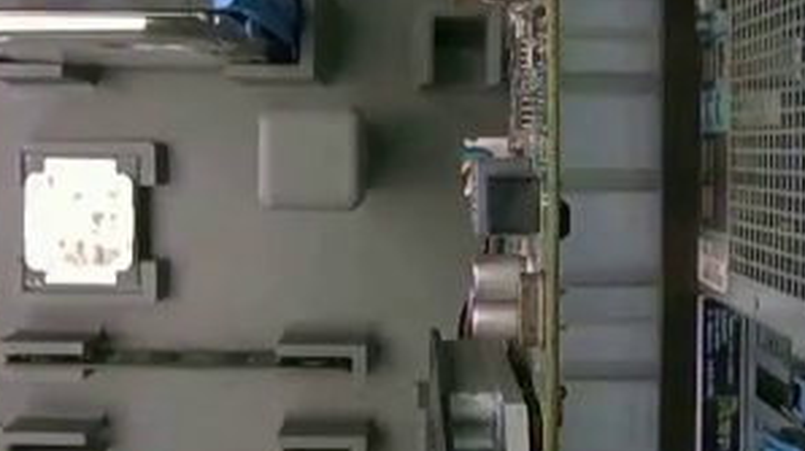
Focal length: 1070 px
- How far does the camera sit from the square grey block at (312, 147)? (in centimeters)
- 29.5 cm
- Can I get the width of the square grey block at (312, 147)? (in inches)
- 1.1 in
